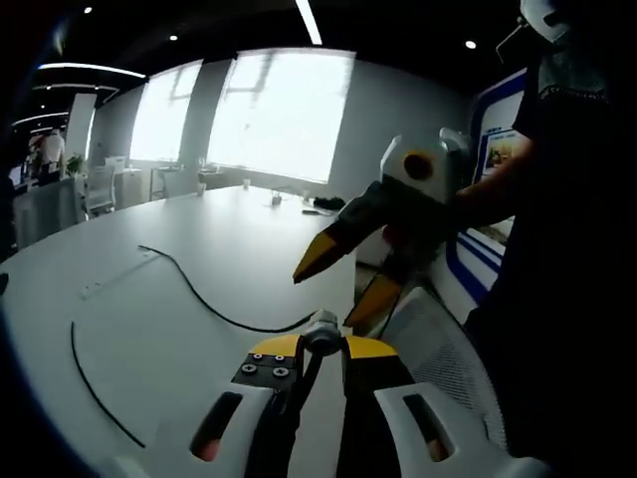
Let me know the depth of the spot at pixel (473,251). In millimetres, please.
1625
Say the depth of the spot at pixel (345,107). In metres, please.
2.165
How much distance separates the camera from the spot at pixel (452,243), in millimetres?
2048
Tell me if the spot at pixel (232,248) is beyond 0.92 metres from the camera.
No.
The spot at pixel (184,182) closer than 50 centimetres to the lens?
No.
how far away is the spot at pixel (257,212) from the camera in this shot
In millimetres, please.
1170
